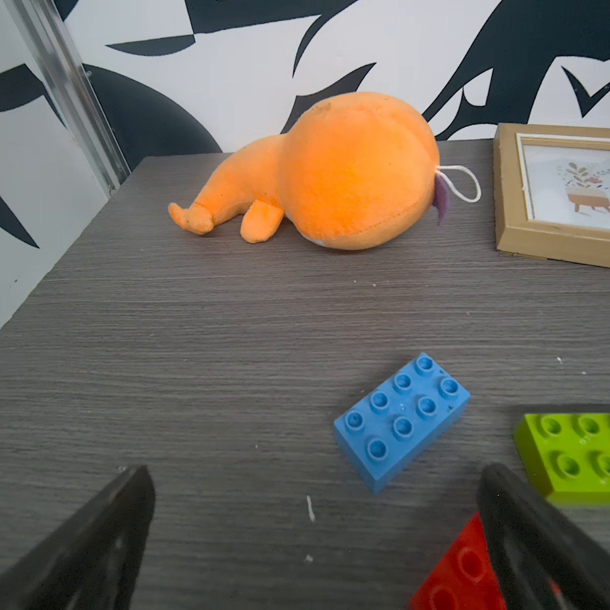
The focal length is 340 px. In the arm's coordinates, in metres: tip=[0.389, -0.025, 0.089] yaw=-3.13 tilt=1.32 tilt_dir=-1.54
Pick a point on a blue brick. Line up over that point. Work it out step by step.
Blue brick: at (400, 418)
Where the gripper would land: (322, 560)
Error right in the picture ≈ 0.040 m
Error up in the picture ≈ 0.045 m
Picture right, in the arm's axes = (cos(yaw), sin(yaw)) = (cos(-3.13), sin(-3.13)) = (-1.000, -0.012)
Picture up, in the arm's axes = (-sin(yaw), cos(yaw)) = (0.012, -1.000)
Move = error right × picture right + error up × picture up = 0.040 × (-1.000, -0.012) + 0.045 × (0.012, -1.000) = (-0.039, -0.045) m
Target = tip + move = (0.389, -0.025) + (-0.039, -0.045) = (0.350, -0.070) m
Length of the move = √((-0.039)² + (-0.045)²) = 0.060 m
Lined up already (within 0.02 m)? 0.060 ≥ 0.02, so no
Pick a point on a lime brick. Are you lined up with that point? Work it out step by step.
Lime brick: at (597, 458)
Where the gripper would land: (322, 560)
Error right in the picture ≈ 0.117 m
Error up in the picture ≈ 0.026 m
Picture right, in the arm's axes = (cos(yaw), sin(yaw)) = (cos(-3.13), sin(-3.13)) = (-1.000, -0.012)
Picture up, in the arm's axes = (-sin(yaw), cos(yaw)) = (0.012, -1.000)
Move = error right × picture right + error up × picture up = 0.117 × (-1.000, -0.012) + 0.026 × (0.012, -1.000) = (-0.117, -0.027) m
Target = tip + move = (0.389, -0.025) + (-0.117, -0.027) = (0.272, -0.052) m
Length of the move = √((-0.117)² + (-0.027)²) = 0.120 m
Lined up (within 0.02 m)? 0.120 ≥ 0.02, so no
